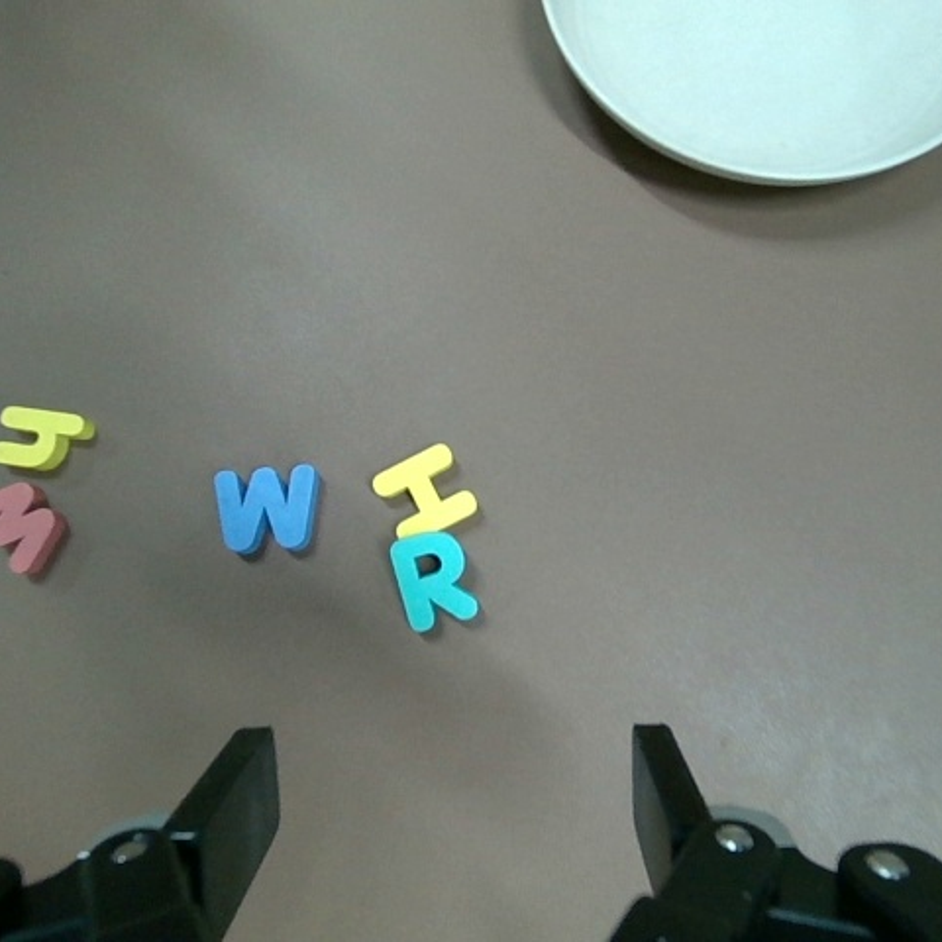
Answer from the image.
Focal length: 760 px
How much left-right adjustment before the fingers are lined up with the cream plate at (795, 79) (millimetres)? Roughly 136 millimetres right.
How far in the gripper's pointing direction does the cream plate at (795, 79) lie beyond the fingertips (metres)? 0.180 metres from the fingertips.
